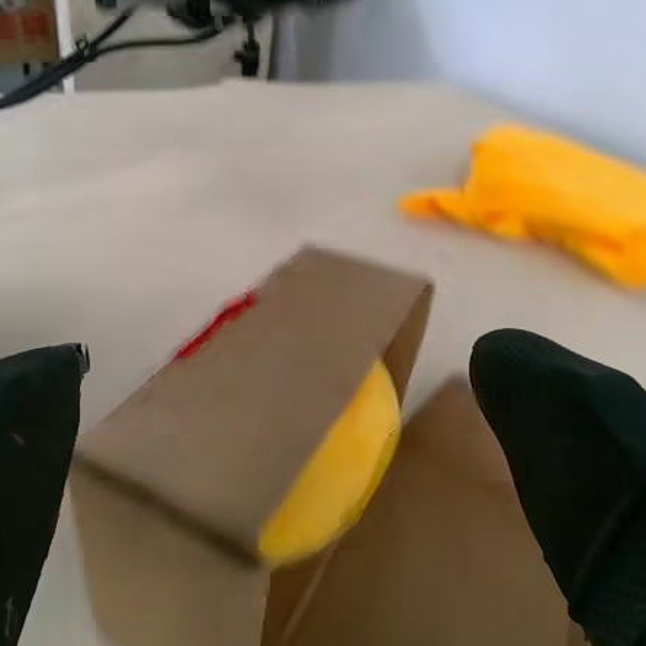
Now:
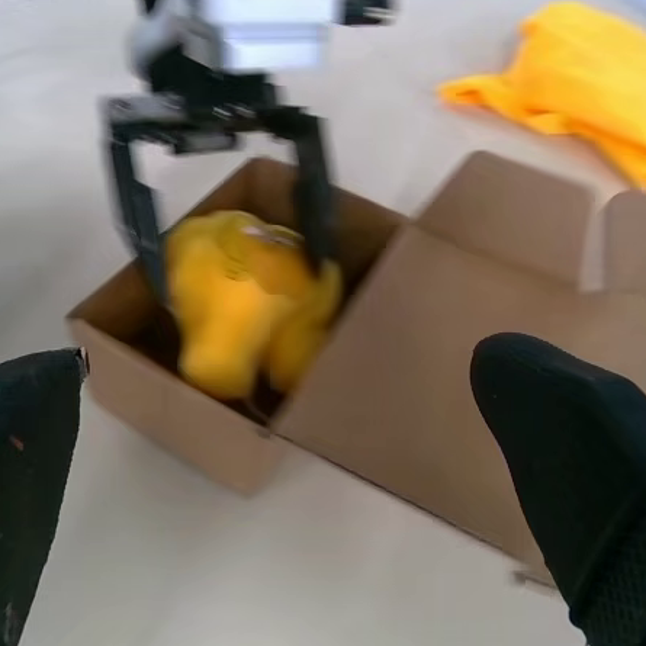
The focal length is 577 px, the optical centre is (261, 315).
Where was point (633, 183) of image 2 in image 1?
[603, 276]
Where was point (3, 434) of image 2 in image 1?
on the gripper
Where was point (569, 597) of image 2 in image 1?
on the gripper
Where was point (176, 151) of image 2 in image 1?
moved
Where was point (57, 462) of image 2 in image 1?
on the gripper
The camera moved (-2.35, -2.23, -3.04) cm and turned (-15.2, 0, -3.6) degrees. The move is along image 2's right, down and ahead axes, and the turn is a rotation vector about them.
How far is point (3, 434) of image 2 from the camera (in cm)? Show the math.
Same point in image 1: it moves with the camera, so can't triangulate
Estimated depth ≈ 6.7 cm
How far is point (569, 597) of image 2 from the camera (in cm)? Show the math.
Same point in image 1: it moves with the camera, so can't triangulate
Estimated depth ≈ 7.3 cm
